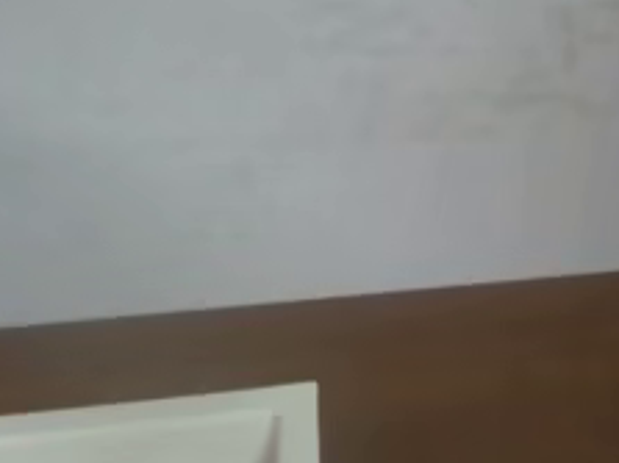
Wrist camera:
Q1. Which one is farther, camera-wise: the surface at (237,181) or the surface at (387,458)?
A1. The surface at (237,181).

Q2. Guess how far the surface at (464,95) is from the lens.
A2. 0.594 metres.

Q3. camera to the surface at (578,198) distance pls
A3. 0.614 metres.

